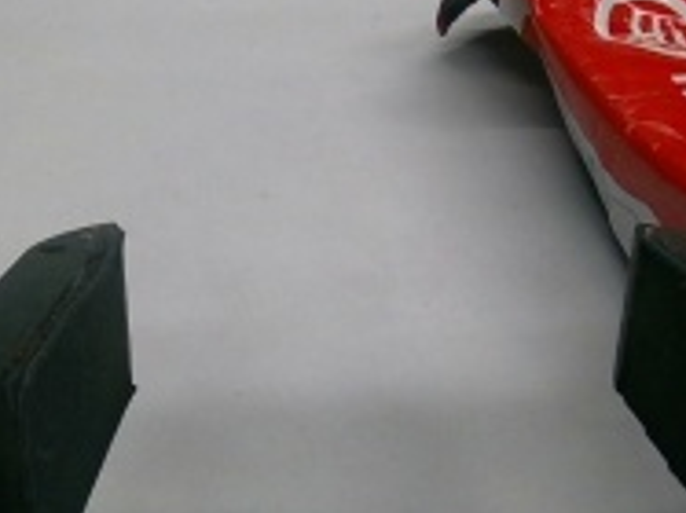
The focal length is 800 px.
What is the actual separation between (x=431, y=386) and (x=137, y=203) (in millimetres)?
70

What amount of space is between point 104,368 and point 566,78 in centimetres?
9.9

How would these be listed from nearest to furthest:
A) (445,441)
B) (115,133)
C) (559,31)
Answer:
1. (445,441)
2. (559,31)
3. (115,133)

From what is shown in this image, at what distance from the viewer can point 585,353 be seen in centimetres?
14.2

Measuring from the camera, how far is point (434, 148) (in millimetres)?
175

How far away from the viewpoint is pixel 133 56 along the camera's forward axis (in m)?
0.19

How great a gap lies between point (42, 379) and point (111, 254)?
0.074 ft

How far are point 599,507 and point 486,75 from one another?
0.11 m

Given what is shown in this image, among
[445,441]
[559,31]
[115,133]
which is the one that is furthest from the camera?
[115,133]

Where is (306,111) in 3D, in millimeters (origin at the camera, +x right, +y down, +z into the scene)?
(-9, -33, 182)

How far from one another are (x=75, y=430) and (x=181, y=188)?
3.56 inches

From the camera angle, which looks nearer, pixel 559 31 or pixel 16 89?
pixel 559 31

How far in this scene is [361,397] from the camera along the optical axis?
13.5cm

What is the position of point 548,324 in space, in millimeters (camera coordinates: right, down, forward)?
(37, 12, 146)

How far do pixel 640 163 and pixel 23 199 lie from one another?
118 millimetres

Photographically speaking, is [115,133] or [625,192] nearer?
[625,192]

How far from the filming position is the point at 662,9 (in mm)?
160

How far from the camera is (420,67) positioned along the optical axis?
0.634 feet

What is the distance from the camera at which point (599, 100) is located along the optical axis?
13.9 centimetres

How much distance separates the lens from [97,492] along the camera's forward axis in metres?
0.12

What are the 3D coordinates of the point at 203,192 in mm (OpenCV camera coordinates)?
(-29, -13, 164)

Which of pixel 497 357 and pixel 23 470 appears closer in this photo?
pixel 23 470

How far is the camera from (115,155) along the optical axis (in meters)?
0.17
